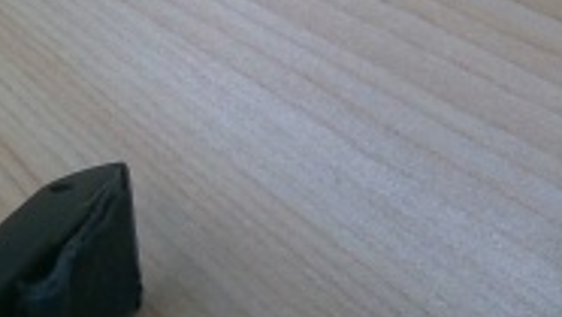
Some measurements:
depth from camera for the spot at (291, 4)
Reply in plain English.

Roughly 0.159 m.

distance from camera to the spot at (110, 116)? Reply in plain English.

It's 0.149 m away.

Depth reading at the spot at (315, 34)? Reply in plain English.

I'd say 0.154 m.

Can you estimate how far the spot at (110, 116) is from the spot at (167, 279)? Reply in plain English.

Just about 0.040 m.

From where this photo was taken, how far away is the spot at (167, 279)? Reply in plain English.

0.133 m, roughly.

